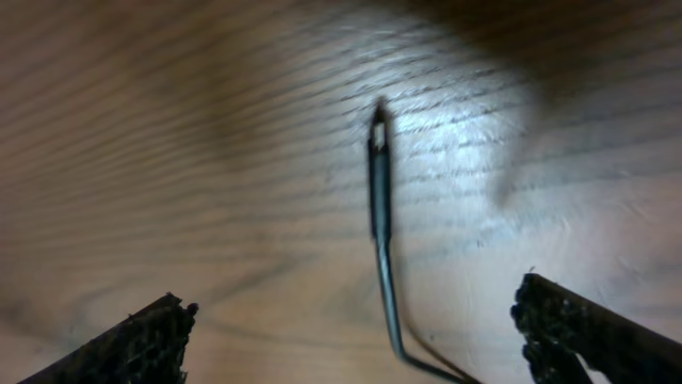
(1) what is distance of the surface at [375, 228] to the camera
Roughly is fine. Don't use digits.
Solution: Four inches
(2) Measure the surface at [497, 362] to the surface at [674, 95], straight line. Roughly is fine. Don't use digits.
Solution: Five inches
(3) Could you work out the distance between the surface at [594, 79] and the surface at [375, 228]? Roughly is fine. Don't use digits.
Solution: Three inches
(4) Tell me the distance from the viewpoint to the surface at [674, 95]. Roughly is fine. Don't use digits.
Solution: Three inches
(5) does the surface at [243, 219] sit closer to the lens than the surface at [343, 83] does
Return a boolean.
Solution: False
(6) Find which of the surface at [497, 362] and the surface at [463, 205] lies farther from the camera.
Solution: The surface at [497, 362]
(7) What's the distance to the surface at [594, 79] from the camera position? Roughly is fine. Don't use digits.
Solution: Three inches
